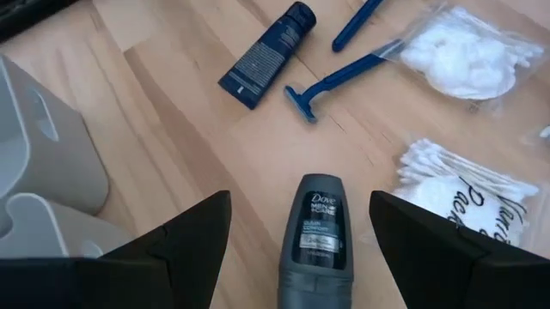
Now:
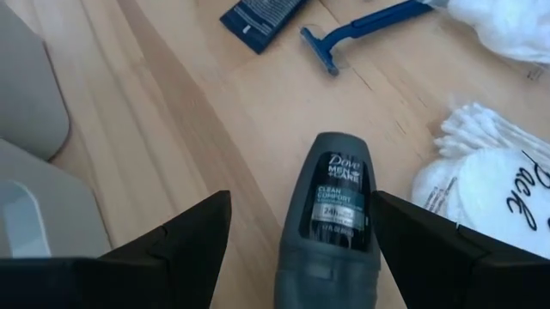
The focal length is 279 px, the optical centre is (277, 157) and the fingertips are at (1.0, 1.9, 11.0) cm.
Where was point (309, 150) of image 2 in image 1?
[297, 189]
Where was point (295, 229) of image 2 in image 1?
[288, 255]
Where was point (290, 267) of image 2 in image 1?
[286, 284]
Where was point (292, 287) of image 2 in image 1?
[289, 299]
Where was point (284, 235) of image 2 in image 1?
[281, 260]
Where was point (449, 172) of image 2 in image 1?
[407, 197]
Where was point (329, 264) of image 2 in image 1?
[314, 280]
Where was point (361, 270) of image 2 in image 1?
[338, 283]
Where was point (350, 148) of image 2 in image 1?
[328, 186]
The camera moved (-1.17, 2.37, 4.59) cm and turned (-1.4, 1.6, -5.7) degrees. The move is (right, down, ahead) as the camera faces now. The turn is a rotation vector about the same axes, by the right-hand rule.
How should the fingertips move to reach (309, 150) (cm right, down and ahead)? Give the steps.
Match in image 1: (297, 189)
Lens distortion: small
Without the rotation = (297, 189) rotated by (1.4, -1.6, 5.7) degrees = (286, 184)
Parallax in y = 184 − 150 = 34 px
Pixels from centre = 184 − 157 = 27 px
Depth = (focal length × move down − pixels from centre × move ahead) / parallax = (279 × 2.37 − 27 × 4.59) / 34 = (661.23 − 123.93) / 34 = 537.3 / 34 = 15.8 cm
Right of the camera = (x − centre x) × depth / focal length = (309 − 277) × 15.8 / 279 = 1.8 cm
Down from the camera = (y − centre y) × depth / focal length = (150 − 157) × 15.8 / 279 = -0.4 cm
From the fingertips = (right, down, depth) − fingertips = (1.8, -0.4, 15.8) − (1.0, 1.9, 11.0) = (0.8, -2.3, 4.8) cm
Would closing now pinch that exact spot? no
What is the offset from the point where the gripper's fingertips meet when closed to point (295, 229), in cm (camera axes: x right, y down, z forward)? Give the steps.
Match in image 1: (288, 255)
Lens distortion: small
Without the rotation = (288, 255) rotated by (1.4, -1.6, 5.7) degrees = (271, 248)
Parallax in x = 271 − 295 = -24 px
Pixels from centre = 271 − 277 = -6 px
Depth = (focal length × move right − pixels from centre × move ahead) / parallax = (279 × (-1.17) − (-6) × 4.59) / (-24) = (-326.43 − (-27.54)) / (-24) = -298.89 / (-24) = 12.5 cm
Right of the camera = (x − centre x) × depth / focal length = (295 − 277) × 12.5 / 279 = 0.8 cm
Down from the camera = (y − centre y) × depth / focal length = (229 − 157) × 12.5 / 279 = 3.2 cm
From the fingertips = (right, down, depth) − fingertips = (0.8, 3.2, 12.5) − (1.0, 1.9, 11.0) = (-0.2, 1.3, 1.5) cm
Would closing now pinch that exact spot? maybe
